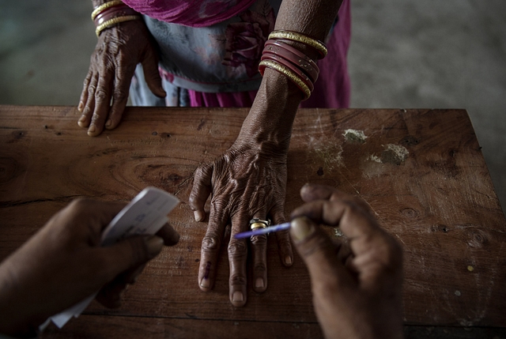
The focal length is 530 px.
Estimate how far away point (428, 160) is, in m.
0.62
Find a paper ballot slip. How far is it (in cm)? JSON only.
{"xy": [126, 227], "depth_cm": 44.3}
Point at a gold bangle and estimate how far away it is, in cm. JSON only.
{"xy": [300, 39], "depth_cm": 57.8}
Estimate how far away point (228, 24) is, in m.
0.66
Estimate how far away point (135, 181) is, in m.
0.61
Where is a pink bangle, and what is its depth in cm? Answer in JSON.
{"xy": [293, 57], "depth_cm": 58.2}
